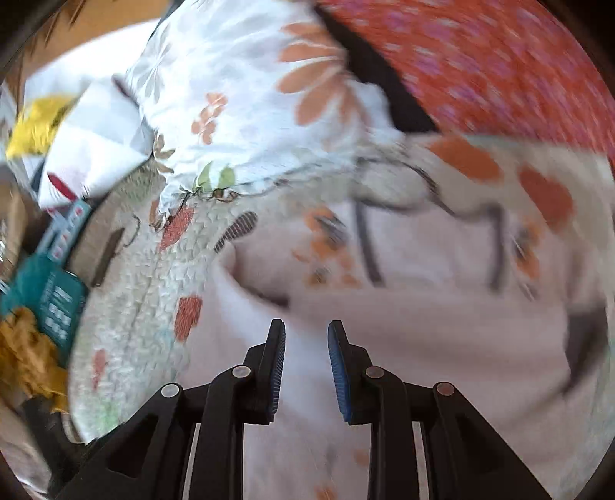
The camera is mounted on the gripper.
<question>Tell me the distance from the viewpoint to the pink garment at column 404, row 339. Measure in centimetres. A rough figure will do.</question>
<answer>16 centimetres</answer>
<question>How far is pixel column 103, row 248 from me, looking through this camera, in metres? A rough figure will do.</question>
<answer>0.45 metres</answer>
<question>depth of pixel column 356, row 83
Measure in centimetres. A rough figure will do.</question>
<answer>23 centimetres</answer>
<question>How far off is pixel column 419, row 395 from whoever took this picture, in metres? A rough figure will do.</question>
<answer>0.06 metres</answer>
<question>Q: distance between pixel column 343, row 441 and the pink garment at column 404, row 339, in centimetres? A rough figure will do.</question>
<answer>9 centimetres</answer>
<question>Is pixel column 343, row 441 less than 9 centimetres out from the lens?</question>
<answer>no</answer>
